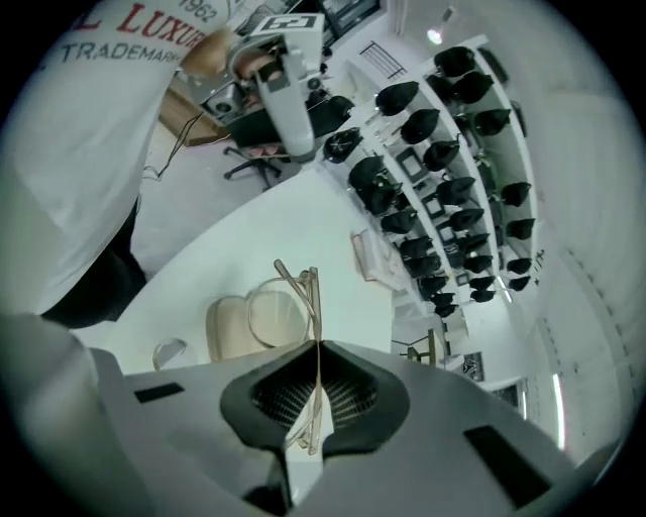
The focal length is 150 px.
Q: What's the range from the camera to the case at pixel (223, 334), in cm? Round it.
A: 16
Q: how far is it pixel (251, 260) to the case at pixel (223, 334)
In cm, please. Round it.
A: 14
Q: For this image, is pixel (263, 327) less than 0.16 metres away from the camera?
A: No
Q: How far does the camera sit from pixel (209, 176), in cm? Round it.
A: 92
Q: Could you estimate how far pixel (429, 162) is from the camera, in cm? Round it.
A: 64
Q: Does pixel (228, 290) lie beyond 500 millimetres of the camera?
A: No
